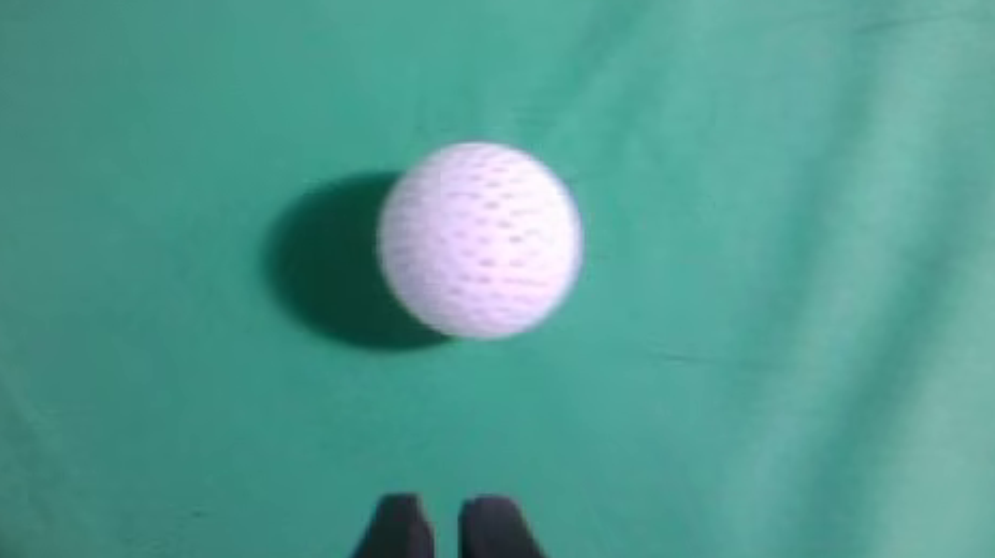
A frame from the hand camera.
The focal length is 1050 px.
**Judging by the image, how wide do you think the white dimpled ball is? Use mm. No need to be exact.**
41

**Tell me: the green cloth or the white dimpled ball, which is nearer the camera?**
white dimpled ball

